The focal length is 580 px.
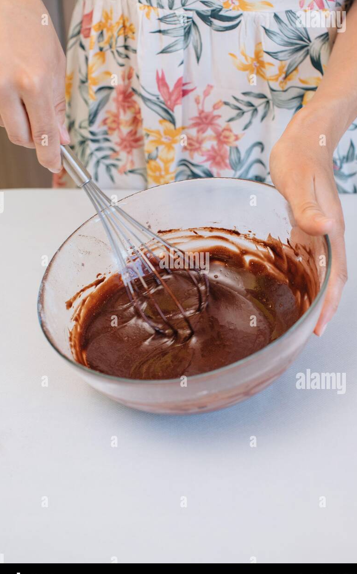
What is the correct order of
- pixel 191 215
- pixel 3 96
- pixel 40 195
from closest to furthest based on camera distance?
1. pixel 3 96
2. pixel 191 215
3. pixel 40 195

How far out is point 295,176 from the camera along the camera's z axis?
64cm

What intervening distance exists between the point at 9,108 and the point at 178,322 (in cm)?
30

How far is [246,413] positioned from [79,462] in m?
0.17

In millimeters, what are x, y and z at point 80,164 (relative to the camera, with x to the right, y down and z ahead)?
(-110, -138, 652)

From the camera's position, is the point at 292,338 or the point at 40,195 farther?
the point at 40,195

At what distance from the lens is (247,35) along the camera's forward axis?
0.88 metres

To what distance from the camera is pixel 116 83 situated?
981mm

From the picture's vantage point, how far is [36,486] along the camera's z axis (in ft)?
1.83

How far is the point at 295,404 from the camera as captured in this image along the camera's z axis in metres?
0.60

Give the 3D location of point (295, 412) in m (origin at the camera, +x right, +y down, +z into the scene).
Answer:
(0.12, 0.13, 0.59)

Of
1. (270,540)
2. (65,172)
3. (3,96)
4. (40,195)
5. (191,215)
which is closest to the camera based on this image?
(270,540)

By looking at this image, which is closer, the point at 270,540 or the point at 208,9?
the point at 270,540

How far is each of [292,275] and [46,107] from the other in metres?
0.34

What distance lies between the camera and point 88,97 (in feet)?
3.38

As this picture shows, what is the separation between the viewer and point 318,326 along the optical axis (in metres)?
0.59

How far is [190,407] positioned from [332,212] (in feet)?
0.88

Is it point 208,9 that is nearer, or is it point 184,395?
point 184,395

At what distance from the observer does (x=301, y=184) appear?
0.63 metres

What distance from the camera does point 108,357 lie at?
0.63 metres

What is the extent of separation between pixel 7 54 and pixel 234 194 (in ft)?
1.00

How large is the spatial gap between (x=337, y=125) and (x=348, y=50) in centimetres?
15

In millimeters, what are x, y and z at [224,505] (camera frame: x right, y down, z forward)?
(42, 198, 525)
